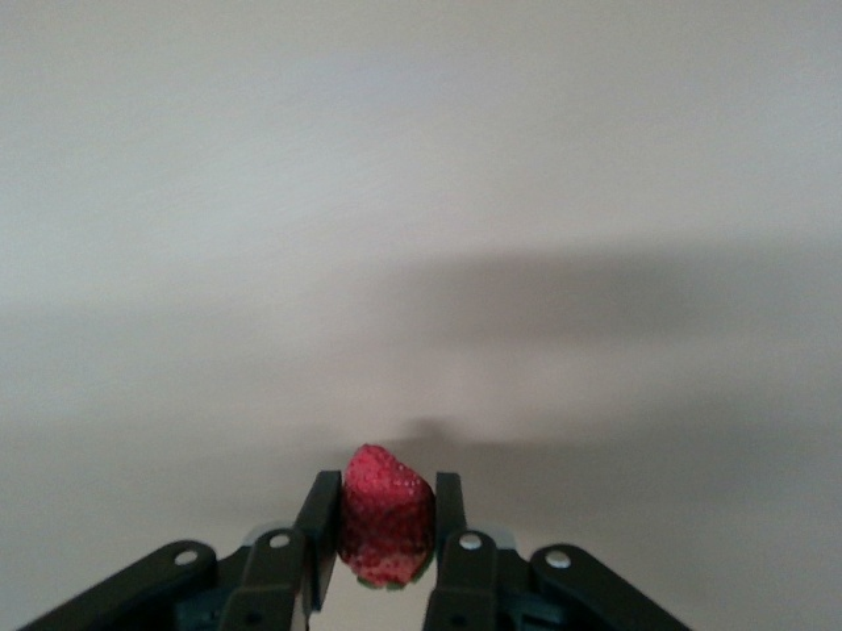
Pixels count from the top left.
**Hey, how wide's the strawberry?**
It measures about 2.5 cm.

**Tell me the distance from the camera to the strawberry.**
It's 13.0 cm away.

